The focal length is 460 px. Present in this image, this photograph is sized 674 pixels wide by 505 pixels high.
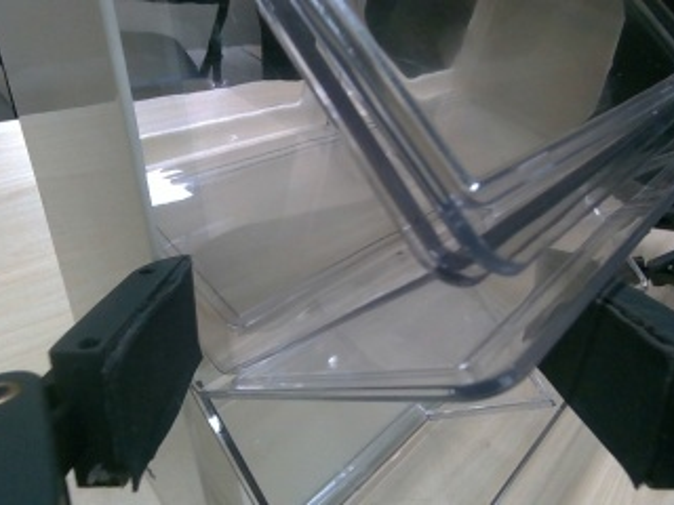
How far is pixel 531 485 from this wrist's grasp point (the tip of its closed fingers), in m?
0.21

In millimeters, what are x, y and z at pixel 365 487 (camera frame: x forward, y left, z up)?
(230, -14, -118)

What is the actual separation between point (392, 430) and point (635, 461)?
19.4 centimetres

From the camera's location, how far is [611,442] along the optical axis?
79mm

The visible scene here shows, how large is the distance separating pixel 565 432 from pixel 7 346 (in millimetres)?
326

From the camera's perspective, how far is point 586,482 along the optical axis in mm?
258

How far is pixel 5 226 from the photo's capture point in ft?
1.00

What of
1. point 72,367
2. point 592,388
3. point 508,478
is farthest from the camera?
point 508,478

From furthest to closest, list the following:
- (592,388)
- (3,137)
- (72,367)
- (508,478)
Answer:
1. (3,137)
2. (508,478)
3. (592,388)
4. (72,367)

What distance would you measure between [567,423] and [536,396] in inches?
0.89

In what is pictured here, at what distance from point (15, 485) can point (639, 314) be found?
89 millimetres

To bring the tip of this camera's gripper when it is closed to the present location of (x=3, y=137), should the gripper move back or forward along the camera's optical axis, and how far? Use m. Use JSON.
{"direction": "forward", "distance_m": 0.262}

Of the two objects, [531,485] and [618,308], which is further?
[531,485]

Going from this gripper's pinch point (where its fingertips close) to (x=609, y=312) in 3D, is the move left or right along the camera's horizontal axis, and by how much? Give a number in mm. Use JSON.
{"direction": "right", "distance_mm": 41}

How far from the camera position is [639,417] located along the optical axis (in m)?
0.07

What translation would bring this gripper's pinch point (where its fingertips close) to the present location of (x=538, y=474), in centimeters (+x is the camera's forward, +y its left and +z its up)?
(14.2, -10.6, -11.5)

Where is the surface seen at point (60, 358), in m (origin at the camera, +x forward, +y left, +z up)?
(0.062, 0.039, -0.015)

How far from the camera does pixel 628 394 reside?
75 mm

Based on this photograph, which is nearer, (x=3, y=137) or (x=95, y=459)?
(x=95, y=459)

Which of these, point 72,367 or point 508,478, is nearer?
point 72,367

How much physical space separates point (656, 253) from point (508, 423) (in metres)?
0.26

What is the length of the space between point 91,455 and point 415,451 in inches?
8.48

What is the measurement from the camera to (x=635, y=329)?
7.4 centimetres

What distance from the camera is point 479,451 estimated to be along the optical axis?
0.852ft

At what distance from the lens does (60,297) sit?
0.892 feet

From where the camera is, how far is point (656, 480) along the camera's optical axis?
0.07 m

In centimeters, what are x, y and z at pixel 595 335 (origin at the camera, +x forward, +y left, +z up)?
(8.2, -4.5, -1.5)
